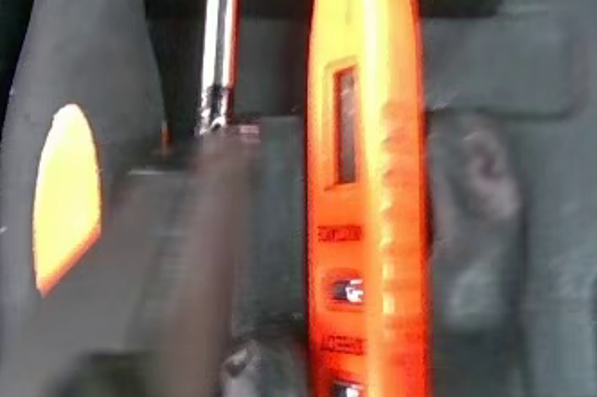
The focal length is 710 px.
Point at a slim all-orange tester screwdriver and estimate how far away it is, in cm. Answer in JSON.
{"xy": [367, 128], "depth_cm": 10.0}
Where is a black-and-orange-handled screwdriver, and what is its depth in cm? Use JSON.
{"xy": [80, 74], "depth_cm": 9.9}
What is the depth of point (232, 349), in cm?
9.8
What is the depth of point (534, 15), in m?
0.127
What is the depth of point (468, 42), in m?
0.124
